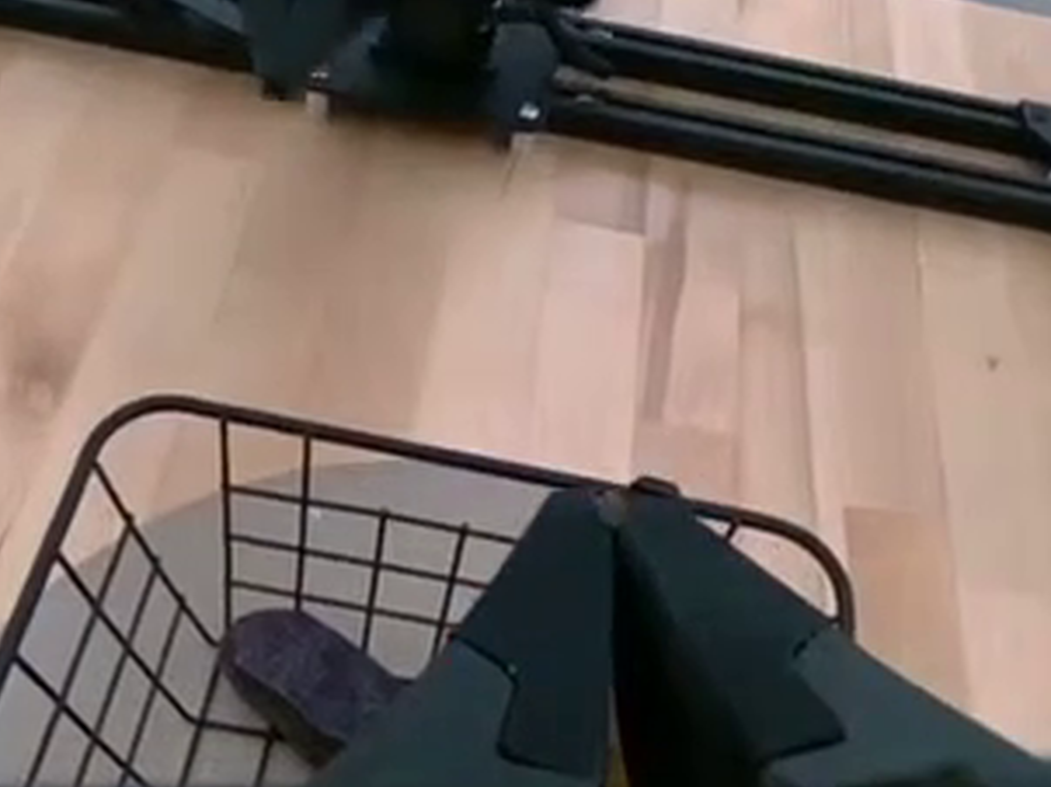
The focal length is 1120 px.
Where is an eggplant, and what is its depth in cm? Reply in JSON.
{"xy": [301, 663], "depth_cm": 39.8}
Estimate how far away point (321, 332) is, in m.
0.513
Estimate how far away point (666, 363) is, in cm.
53.4
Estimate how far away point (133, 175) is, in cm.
54.9
